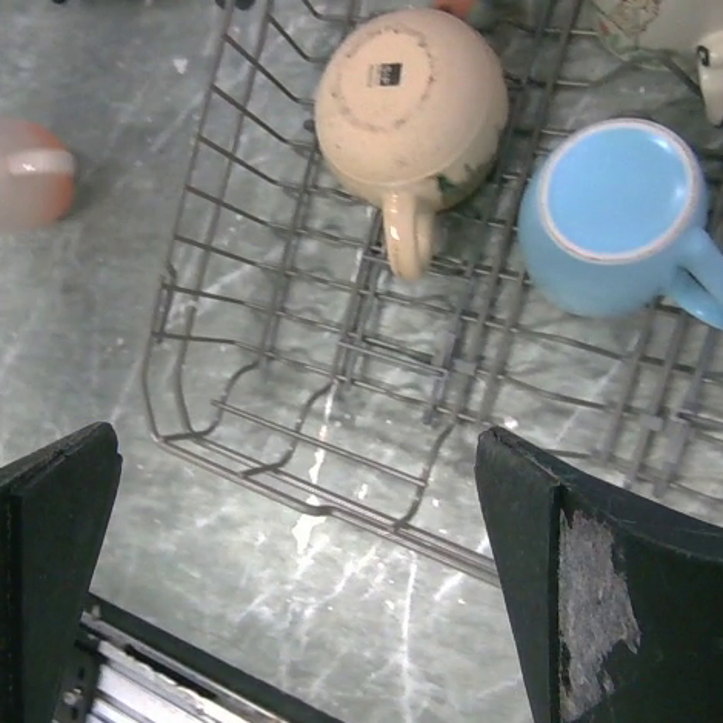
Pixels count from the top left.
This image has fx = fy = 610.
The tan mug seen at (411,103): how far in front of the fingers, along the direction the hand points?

roughly 19.5 cm

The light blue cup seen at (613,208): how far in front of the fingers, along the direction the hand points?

roughly 11.5 cm

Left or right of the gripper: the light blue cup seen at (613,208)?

right

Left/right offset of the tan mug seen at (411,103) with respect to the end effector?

4.6 cm to the right

